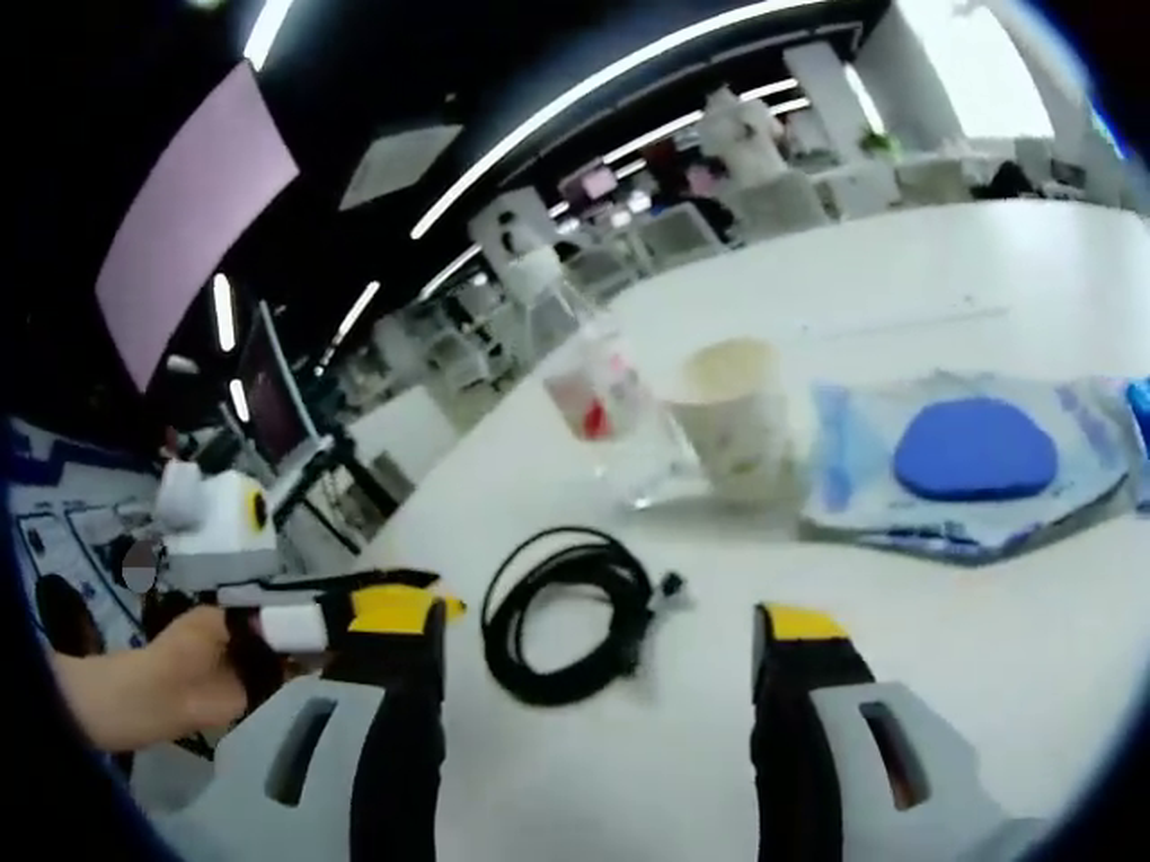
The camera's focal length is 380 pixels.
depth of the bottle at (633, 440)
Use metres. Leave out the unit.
0.225
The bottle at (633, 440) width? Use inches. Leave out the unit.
2.0
